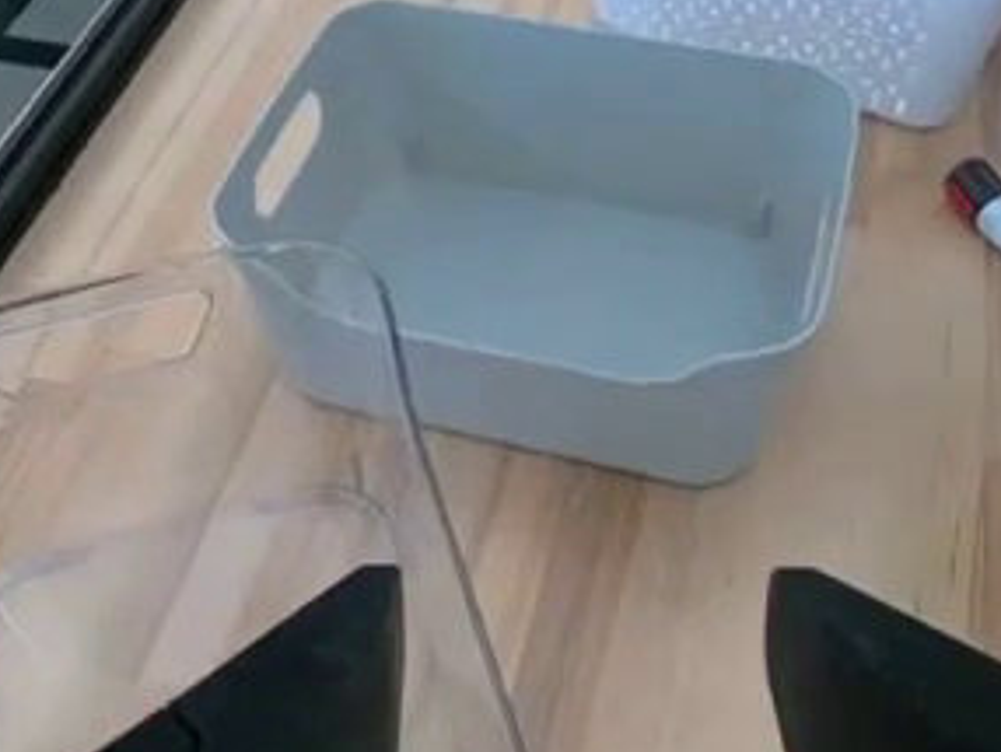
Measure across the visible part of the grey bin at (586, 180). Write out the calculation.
Real span ≈ 15.4 cm
Edge pixels: (479, 436), (572, 31)
Apparent span = sqrt((572 - 479)^2 + (436 - 31)^2) = 416 px
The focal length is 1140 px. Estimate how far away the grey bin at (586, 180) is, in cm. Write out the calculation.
Distance from the camera = focal length * real span / apparent span = 1140 * 15.4 / 416 = 42.2 cm
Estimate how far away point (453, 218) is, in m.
0.46
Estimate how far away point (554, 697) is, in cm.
34.7
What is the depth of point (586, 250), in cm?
45.3
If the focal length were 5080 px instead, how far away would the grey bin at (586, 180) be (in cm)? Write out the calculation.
Distance from the camera = focal length * real span / apparent span = 5080 * 15.4 / 416 = 188.1 cm
